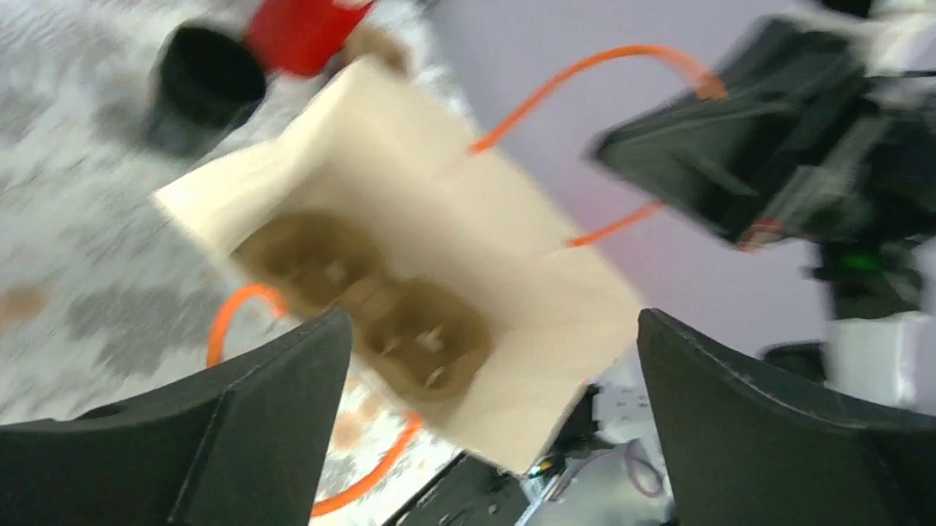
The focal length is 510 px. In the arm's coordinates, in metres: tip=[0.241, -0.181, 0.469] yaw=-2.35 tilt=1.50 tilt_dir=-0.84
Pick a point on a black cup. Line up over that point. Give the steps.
Black cup: at (218, 109)
Spot straight below the gripper: (132, 494)
Error right in the image ~ -0.069 m, after correcting for the viewing angle (in raw pixels, the point is right of the landing spot)
Error up in the image ~ 0.299 m
Image right, in the arm's axes = (cos(yaw), sin(yaw)) = (cos(-2.35), sin(-2.35)) = (-0.703, -0.711)
Image up, in the arm's axes = (-sin(yaw), cos(yaw)) = (0.711, -0.703)
Move = error right * image right + error up * image up = -0.069 * (-0.703, -0.711) + 0.299 * (0.711, -0.703) = (0.261, -0.161) m
New position = tip + move = (0.241, -0.181) + (0.261, -0.161) = (0.502, -0.342) m
Length of the move = sqrt(0.261**2 + (-0.161)**2) = 0.307 m
Lined up before moving (within 0.02 m)? 0.307 >= 0.02, so no
